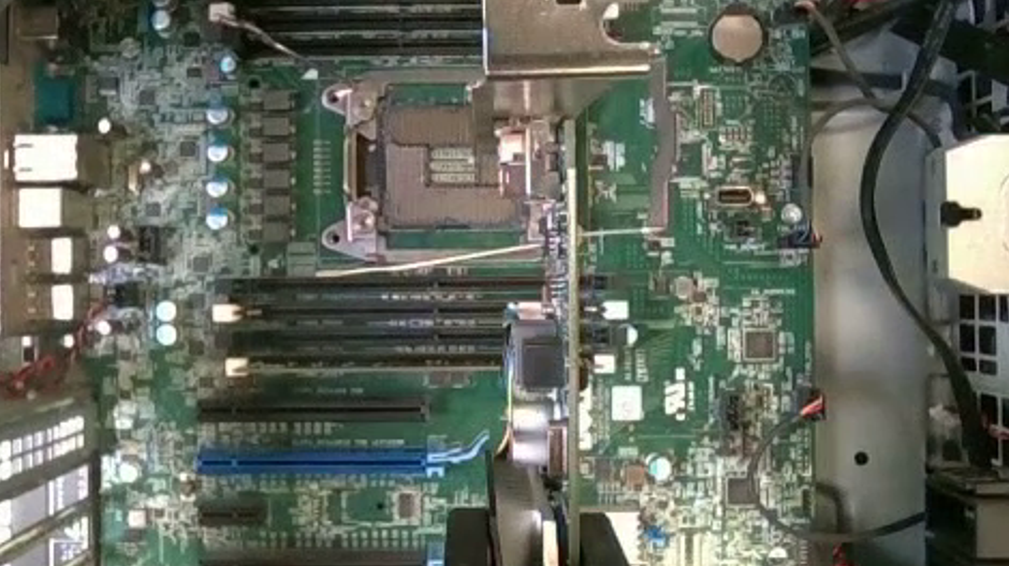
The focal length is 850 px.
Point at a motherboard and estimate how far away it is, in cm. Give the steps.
Location: (361, 245)
Opposite edges: (22, 314), (809, 279)
Size in pixels = √((809 − 22)² + (314 − 279)²) = 788 px
True size ≈ 30.3 cm
Distance = focal length × true size / size in pixels = 850 × 30.3 / 788 = 32.7 cm
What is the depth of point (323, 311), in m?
0.331
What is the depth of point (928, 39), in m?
0.283
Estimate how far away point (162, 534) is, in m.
0.335
